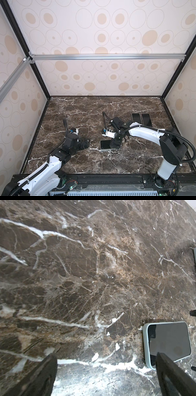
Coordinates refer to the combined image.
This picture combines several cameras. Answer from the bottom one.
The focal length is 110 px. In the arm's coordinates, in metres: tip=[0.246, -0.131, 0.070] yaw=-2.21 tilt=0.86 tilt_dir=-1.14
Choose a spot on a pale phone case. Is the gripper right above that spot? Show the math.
Pale phone case: at (145, 344)
Where the gripper would land: (82, 349)
Gap right in the image ~ 0.116 m
Gap up in the image ~ 0.000 m
Image right, in the arm's axes = (cos(yaw), sin(yaw)) = (cos(-2.21), sin(-2.21)) = (-0.597, -0.803)
Image up, in the arm's axes = (-sin(yaw), cos(yaw)) = (0.803, -0.597)
Move = gap right * image right + gap up * image up = 0.116 * (-0.597, -0.803) + 0.000 * (0.803, -0.597) = (-0.069, -0.093) m
New position = tip + move = (0.246, -0.131) + (-0.069, -0.093) = (0.177, -0.224) m
Distance to move = sqrt((-0.069)**2 + (-0.093)**2) = 0.116 m
Lined up (within 0.02 m)? 0.116 >= 0.02, so no
